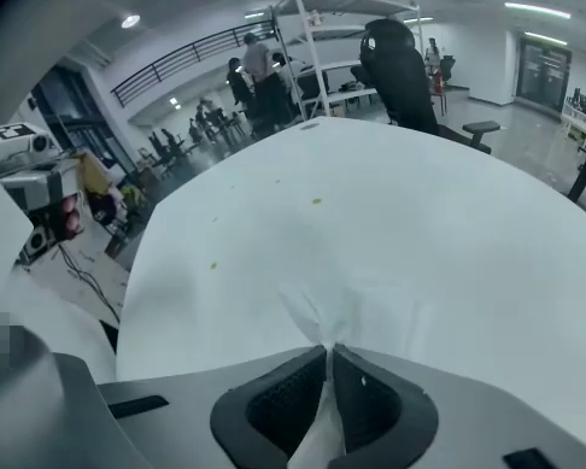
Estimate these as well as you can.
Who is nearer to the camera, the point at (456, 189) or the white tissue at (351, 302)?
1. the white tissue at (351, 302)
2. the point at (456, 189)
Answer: 1. the white tissue at (351, 302)
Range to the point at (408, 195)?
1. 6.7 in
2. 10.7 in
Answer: 1. 6.7 in
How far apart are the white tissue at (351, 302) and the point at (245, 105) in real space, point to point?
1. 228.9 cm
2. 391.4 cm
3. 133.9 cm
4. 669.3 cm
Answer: 2. 391.4 cm
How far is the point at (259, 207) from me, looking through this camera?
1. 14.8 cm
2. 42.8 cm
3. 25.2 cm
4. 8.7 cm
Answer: 3. 25.2 cm
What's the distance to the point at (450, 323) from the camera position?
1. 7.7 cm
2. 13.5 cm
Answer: 1. 7.7 cm
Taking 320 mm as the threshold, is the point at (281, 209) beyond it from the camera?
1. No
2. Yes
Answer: 1. No
